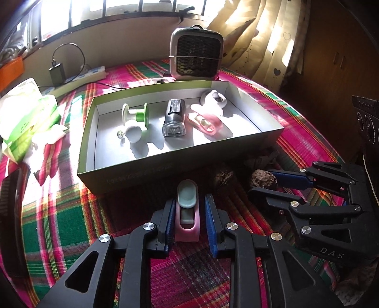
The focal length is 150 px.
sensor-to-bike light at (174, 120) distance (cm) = 16.5
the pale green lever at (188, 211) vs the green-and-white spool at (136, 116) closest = pale green lever
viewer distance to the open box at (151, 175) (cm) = 12.8
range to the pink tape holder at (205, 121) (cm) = 17.5
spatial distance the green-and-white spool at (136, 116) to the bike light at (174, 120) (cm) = 4.7
